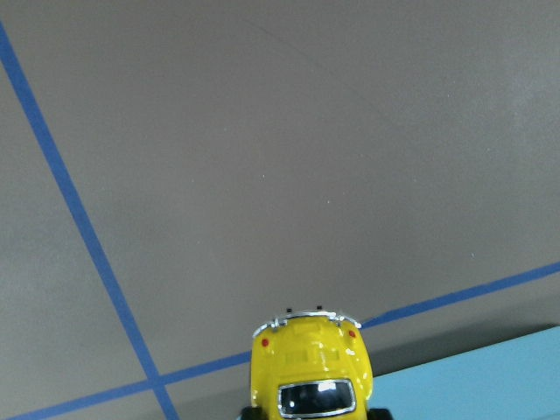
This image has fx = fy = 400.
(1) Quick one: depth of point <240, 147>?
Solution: 28.5 centimetres
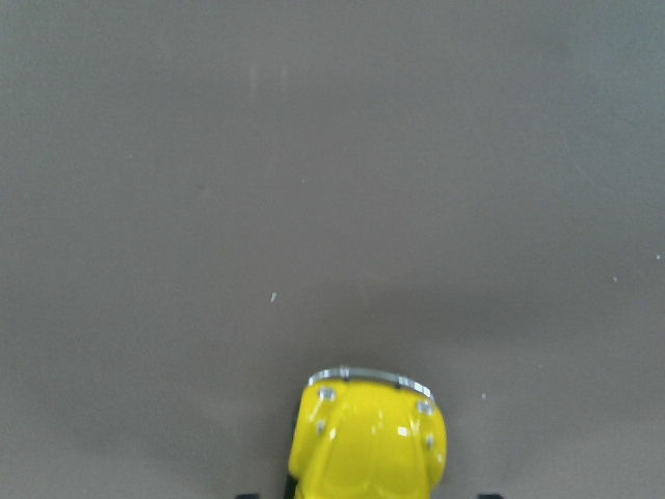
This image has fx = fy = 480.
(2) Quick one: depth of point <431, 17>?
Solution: 20.6 centimetres
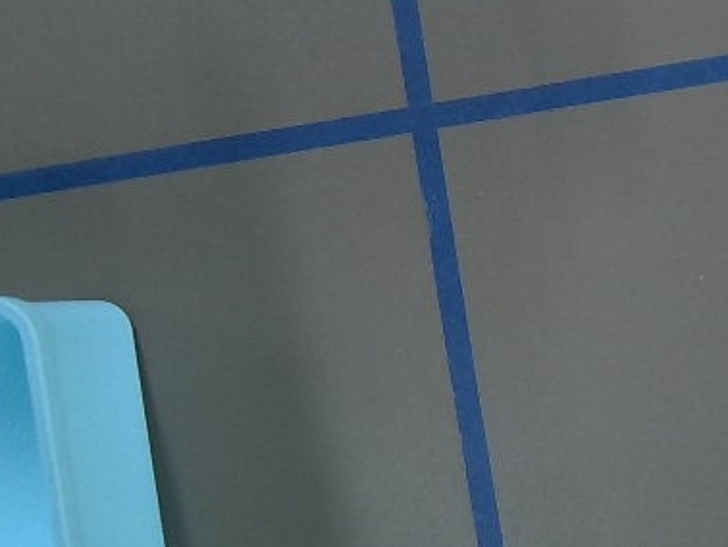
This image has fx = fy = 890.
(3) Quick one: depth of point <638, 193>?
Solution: 34.6 centimetres
